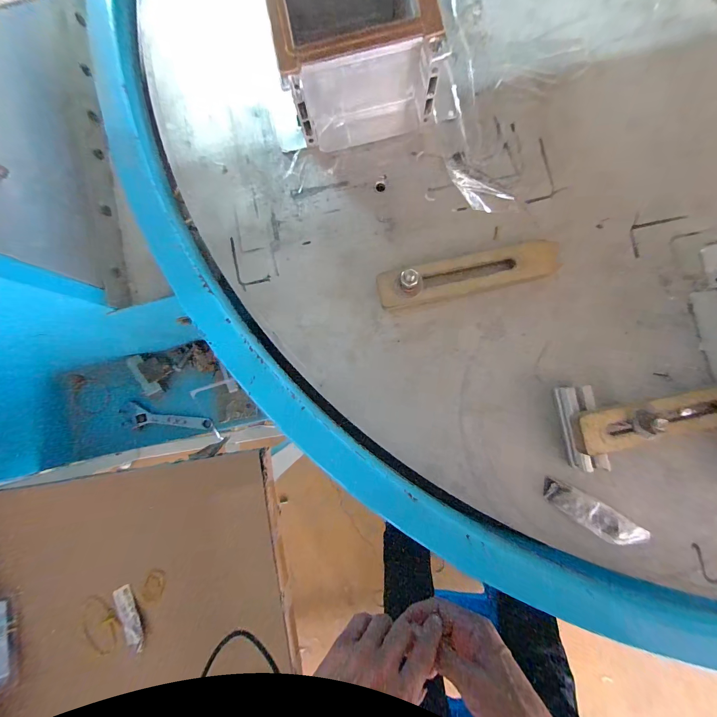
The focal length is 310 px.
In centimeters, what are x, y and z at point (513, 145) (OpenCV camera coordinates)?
(13.5, -18.6, 27.3)

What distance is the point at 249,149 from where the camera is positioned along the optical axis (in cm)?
28.7

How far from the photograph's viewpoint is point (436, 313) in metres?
0.26

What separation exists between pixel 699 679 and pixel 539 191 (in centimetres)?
176.4

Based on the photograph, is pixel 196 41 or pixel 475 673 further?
pixel 196 41

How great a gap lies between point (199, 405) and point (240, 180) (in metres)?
0.33

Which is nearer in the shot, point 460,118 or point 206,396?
point 460,118

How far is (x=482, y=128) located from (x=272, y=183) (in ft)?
0.63

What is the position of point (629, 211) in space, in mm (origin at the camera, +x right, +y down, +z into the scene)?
(227, -123, 263)

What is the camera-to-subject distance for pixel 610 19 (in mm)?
274

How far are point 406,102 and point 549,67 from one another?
0.426ft

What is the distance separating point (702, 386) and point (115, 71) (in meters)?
0.56

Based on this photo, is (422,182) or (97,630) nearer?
(422,182)

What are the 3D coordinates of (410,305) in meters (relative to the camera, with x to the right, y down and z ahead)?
(0.042, -0.044, 0.255)

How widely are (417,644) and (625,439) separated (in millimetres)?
263

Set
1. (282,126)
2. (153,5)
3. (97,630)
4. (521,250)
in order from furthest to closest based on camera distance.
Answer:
(97,630) → (153,5) → (282,126) → (521,250)

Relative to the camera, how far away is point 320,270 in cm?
27.3

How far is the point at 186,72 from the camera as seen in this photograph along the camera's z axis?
304 mm

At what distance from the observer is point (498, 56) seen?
279mm

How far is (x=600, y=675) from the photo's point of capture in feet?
3.61

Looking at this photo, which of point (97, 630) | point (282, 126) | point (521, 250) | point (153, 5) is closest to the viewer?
point (521, 250)

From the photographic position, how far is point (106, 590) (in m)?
0.41

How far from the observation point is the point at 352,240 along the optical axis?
0.27 metres
